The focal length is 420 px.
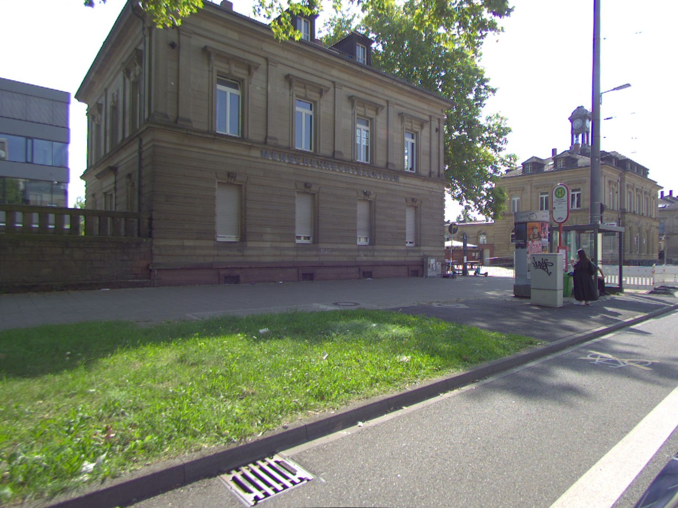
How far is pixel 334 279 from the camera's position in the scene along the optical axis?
60.9ft

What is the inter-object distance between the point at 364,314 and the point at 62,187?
43.5m

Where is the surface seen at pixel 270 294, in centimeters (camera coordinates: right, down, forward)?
(-204, 115, 1257)

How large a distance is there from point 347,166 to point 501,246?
36.7 m

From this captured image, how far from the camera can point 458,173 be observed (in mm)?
29502

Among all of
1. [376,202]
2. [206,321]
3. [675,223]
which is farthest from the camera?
[675,223]

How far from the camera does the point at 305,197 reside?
1819 cm

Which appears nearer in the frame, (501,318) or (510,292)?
(501,318)

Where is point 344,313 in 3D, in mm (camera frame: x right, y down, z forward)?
(113, 1200, 8795)

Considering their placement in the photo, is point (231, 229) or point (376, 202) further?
point (376, 202)

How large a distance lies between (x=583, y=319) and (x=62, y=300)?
39.8ft

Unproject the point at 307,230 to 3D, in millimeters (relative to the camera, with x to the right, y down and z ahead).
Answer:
(-1359, -995, 18254)

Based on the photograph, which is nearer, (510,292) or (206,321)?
(206,321)

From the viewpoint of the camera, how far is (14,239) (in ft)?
38.4

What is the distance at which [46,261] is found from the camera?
479 inches

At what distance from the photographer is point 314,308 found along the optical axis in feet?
33.1

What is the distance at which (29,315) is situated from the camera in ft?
27.4

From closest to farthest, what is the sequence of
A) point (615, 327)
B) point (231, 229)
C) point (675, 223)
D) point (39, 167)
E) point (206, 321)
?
point (206, 321) → point (615, 327) → point (231, 229) → point (39, 167) → point (675, 223)

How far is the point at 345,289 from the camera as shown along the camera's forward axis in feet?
47.3

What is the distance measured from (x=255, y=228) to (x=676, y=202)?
8896 cm

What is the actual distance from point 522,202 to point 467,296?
129ft

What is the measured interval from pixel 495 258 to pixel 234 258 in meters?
41.9

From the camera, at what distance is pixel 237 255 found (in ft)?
52.1
